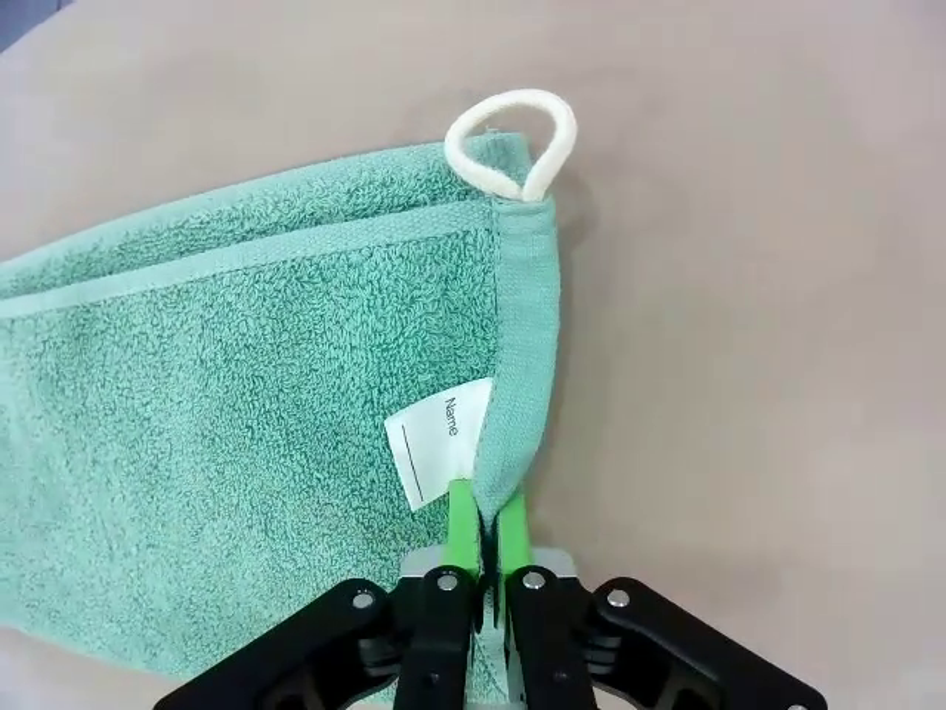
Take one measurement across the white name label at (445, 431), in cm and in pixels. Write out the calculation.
Physical size ≈ 2.3 cm
Edge pixels: (432, 395), (462, 475)
Size in the image = √((462 - 432)² + (475 - 395)²) = 85 px
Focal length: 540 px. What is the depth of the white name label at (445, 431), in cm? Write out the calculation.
Distance from the camera = focal length × physical size / size in the image = 540 × 2.3 / 85 = 14.6 cm
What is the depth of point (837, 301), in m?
0.139
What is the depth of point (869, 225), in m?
0.133
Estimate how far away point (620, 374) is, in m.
0.150
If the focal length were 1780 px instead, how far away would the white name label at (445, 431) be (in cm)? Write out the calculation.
Distance from the camera = focal length × physical size / size in the image = 1780 × 2.3 / 85 = 48.2 cm
